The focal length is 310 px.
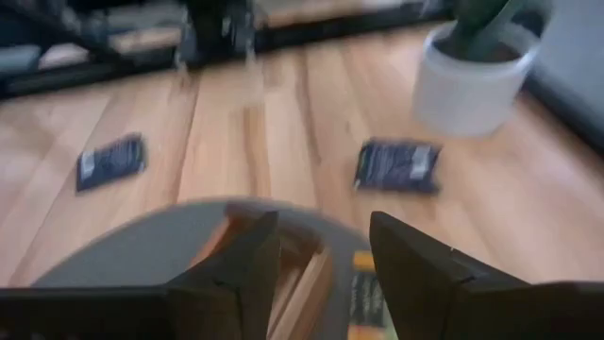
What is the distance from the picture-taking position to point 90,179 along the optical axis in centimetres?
32.5

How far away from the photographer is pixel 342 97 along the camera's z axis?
37.7 centimetres

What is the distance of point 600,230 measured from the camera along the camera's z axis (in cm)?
22.5

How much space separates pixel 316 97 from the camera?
0.384m

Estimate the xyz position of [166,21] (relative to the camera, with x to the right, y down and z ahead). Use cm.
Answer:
(-27.4, -31.0, 62.6)

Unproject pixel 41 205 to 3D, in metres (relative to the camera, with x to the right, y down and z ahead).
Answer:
(-0.271, 0.035, 0.319)

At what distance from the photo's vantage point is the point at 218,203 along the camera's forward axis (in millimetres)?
286

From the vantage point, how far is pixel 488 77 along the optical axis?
0.846 feet

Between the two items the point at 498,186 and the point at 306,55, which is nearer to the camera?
the point at 498,186

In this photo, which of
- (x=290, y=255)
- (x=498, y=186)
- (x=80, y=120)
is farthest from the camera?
(x=80, y=120)

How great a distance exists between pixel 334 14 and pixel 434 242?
0.508 meters

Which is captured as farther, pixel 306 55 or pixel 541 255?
pixel 306 55

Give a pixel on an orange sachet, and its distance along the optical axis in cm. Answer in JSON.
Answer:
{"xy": [363, 284], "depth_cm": 21.8}

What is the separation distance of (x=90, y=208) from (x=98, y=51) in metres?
0.271

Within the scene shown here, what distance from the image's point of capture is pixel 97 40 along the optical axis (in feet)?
1.460

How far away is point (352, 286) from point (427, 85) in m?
0.206

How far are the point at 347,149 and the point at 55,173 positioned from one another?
33.6 centimetres

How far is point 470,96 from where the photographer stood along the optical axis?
0.274 meters
